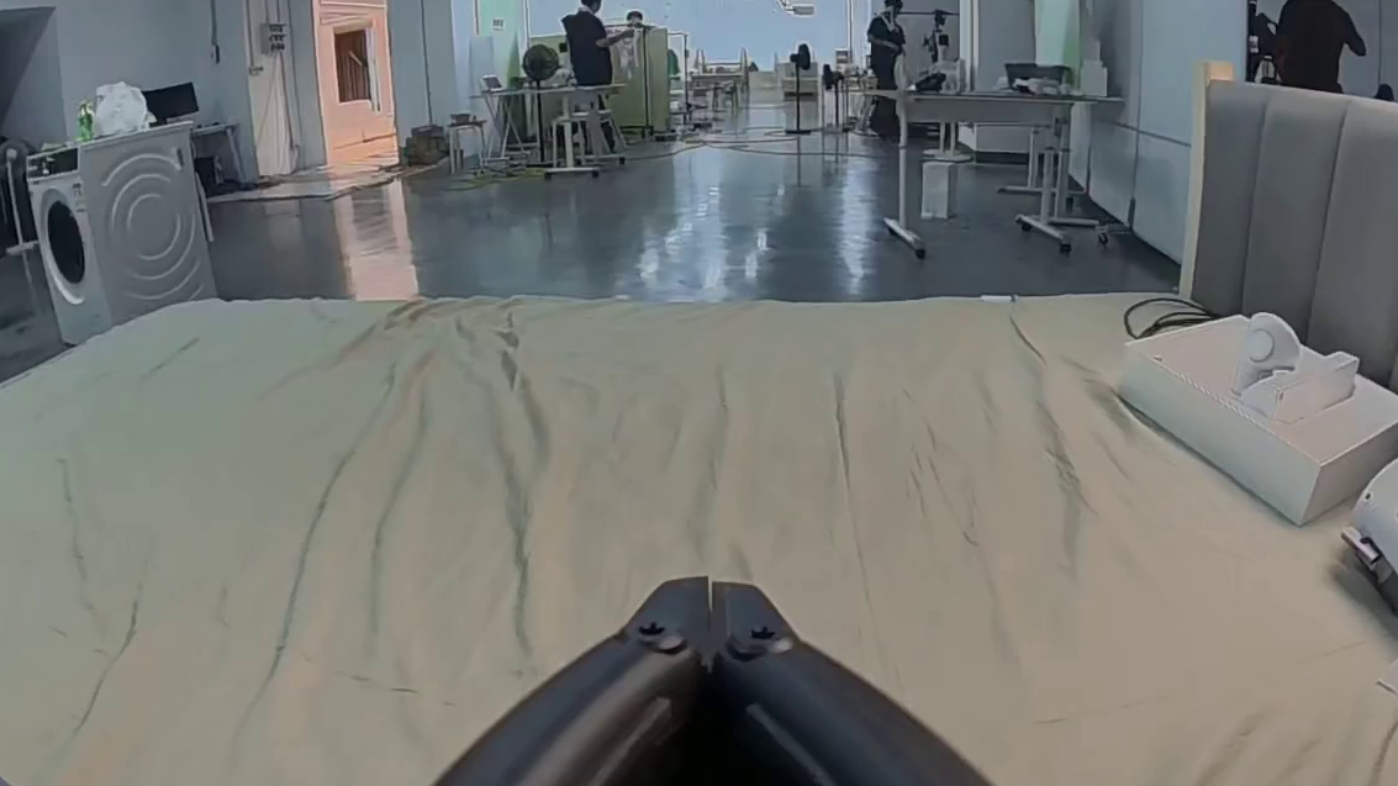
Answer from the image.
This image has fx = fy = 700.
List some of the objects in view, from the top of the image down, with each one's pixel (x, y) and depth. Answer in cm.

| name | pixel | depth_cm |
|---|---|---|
| white box | [935, 174] | 372.1 |
| white washing machine | [121, 221] | 206.1 |
| white VR controller | [1275, 378] | 52.1 |

